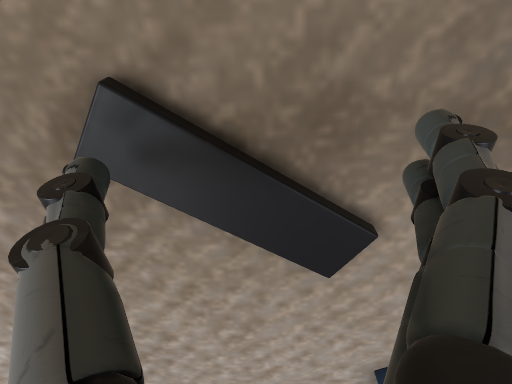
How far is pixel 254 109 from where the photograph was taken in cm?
14.9

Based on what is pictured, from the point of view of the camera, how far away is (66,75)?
0.138 meters

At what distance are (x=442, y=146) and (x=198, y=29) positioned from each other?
110 millimetres

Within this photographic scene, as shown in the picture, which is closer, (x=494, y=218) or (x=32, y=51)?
(x=494, y=218)

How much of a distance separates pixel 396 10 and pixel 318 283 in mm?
184

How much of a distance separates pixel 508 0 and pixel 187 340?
0.322m

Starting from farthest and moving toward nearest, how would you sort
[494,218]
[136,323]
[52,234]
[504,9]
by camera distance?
[136,323] → [504,9] → [52,234] → [494,218]

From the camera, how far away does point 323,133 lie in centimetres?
15.6

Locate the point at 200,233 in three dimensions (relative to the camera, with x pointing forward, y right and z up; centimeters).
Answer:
(19.7, -3.8, -2.9)

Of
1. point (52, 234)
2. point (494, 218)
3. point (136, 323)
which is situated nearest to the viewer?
point (494, 218)

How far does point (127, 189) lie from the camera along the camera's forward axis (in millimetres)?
176

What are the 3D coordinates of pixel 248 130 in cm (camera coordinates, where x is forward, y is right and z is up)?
(15.5, -0.4, 3.3)

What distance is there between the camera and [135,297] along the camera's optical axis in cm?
23.6

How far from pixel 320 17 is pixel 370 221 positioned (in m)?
0.127

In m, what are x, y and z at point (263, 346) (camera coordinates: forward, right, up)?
(0.281, 0.007, -0.152)

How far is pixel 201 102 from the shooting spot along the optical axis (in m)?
0.146

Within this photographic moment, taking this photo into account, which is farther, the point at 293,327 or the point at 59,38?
the point at 293,327

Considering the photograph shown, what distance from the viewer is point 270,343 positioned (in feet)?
0.913

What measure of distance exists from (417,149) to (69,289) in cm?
17.2

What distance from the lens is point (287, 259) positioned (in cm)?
19.5

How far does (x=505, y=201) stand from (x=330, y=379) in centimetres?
33.5

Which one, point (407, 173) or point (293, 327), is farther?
point (293, 327)

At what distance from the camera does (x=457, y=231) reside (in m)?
0.059
